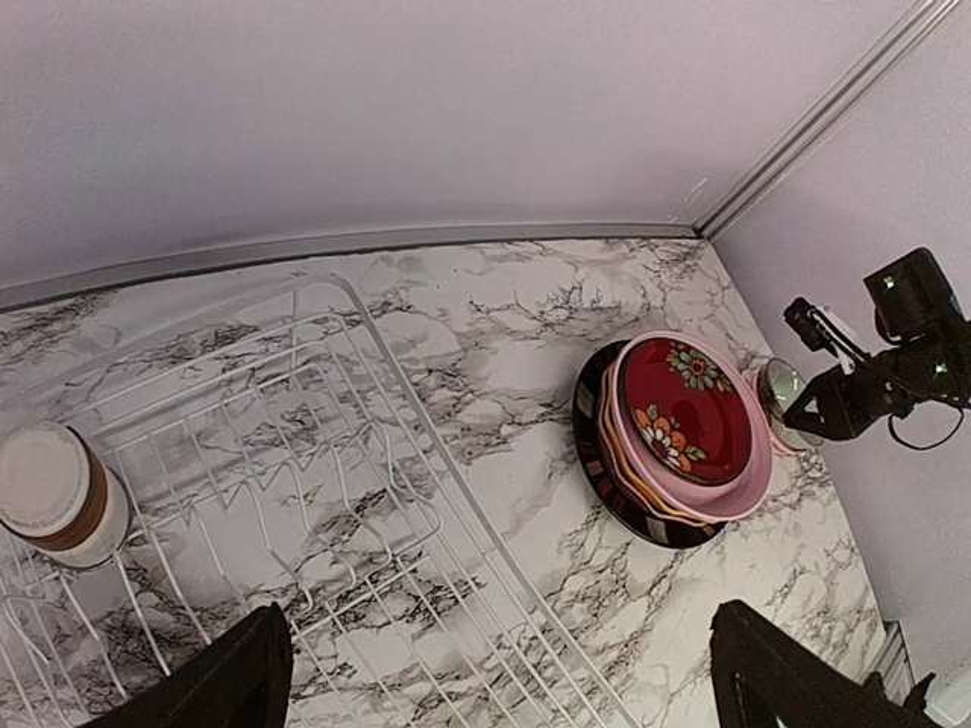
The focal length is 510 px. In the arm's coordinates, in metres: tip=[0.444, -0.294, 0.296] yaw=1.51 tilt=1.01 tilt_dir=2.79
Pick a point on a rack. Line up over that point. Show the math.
Rack: pixel (380, 501)
Spot straight below the gripper: (336, 637)
Offset right in the picture ≈ 0.026 m
Offset up in the picture ≈ 0.106 m
Picture right, in the arm's axes = (cos(yaw), sin(yaw)) = (cos(1.51), sin(1.51)) = (0.061, 0.998)
Picture up, in the arm's axes = (-sin(yaw), cos(yaw)) = (-0.998, 0.061)
Move = offset right · picture right + offset up · picture up = 0.026 · (0.061, 0.998) + 0.106 · (-0.998, 0.061) = (-0.104, 0.032) m
Target = tip + move = (0.444, -0.294) + (-0.104, 0.032) = (0.340, -0.262) m
Distance to move = √((-0.104)² + 0.032²) = 0.109 m
Lined up before moving (within 0.02 m)? 0.109 ≥ 0.02, so no
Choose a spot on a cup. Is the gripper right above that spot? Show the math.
Cup: pixel (53, 489)
Spot straight below the gripper: (336, 637)
Offset right in the picture ≈ -0.175 m
Offset up in the picture ≈ 0.046 m
Picture right, in the arm's axes = (cos(yaw), sin(yaw)) = (cos(1.51), sin(1.51)) = (0.061, 0.998)
Picture up, in the arm's axes = (-sin(yaw), cos(yaw)) = (-0.998, 0.061)
Move = offset right · picture right + offset up · picture up = -0.175 · (0.061, 0.998) + 0.046 · (-0.998, 0.061) = (-0.057, -0.172) m
Target = tip + move = (0.444, -0.294) + (-0.057, -0.172) = (0.387, -0.466) m
Distance to move = √((-0.057)² + (-0.172)²) = 0.181 m
Lined up (within 0.02 m)? 0.181 ≥ 0.02, so no
